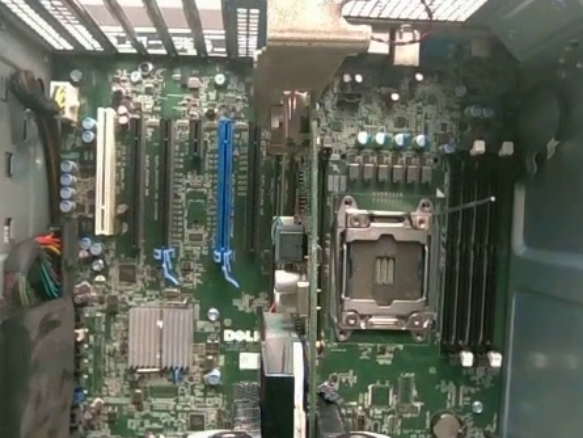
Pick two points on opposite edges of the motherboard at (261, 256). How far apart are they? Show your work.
Physical span ≈ 29.7 cm
Opposite edges: (78, 264), (495, 248)
Span in the image = √((495 - 78)² + (264 - 248)²) = 417 px
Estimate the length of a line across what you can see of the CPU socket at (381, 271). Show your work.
Physical span ≈ 8.4 cm
Opposite edges: (381, 211), (382, 329)
Span in the image = √((382 - 381)² + (329 - 211)²) = 118 px
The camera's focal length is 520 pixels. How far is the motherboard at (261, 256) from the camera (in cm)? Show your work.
Distance from the camera = focal length × physical span / span in the image = 520 × 29.7 / 417 = 37.0 cm
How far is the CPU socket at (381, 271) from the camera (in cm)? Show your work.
Distance from the camera = focal length × physical span / span in the image = 520 × 8.4 / 118 = 37.0 cm
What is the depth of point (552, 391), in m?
0.318
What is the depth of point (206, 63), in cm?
35.9
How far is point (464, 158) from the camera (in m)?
0.365
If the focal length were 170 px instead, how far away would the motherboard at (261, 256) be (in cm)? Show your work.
Distance from the camera = focal length × physical span / span in the image = 170 × 29.7 / 417 = 12.1 cm
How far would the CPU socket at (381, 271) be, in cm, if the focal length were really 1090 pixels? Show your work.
Distance from the camera = focal length × physical span / span in the image = 1090 × 8.4 / 118 = 77.6 cm
